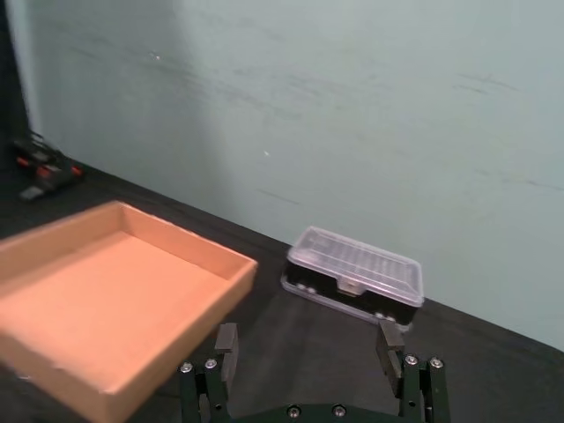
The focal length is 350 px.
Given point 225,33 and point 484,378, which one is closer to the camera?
point 484,378

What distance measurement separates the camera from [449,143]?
24.51 inches

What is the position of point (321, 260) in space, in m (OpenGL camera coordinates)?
(0.046, -0.056, -0.404)

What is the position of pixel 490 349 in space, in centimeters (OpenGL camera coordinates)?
(24.5, -16.1, -40.3)

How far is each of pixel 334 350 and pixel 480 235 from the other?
45.6cm

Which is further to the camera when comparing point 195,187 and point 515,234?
point 195,187

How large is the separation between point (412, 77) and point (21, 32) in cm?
100.6

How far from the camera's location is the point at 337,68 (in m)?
0.657

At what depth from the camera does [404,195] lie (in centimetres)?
68.4

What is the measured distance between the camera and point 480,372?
366 mm

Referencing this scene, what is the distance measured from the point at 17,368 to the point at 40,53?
997mm

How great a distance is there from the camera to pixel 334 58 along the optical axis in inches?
25.74

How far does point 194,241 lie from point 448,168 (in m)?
0.484

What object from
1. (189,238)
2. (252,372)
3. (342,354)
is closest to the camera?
(252,372)

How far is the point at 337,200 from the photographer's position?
744 mm

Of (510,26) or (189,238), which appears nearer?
(189,238)

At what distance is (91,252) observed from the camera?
39.8 cm

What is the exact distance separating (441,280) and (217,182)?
0.549 m

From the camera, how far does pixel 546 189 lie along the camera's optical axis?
58.6 cm

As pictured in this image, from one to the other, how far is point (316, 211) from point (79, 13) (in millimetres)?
760

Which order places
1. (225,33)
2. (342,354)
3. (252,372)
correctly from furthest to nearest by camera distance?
(225,33) → (342,354) → (252,372)

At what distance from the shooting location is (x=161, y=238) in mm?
428

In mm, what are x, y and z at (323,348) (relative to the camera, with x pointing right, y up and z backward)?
(42, -136, -346)
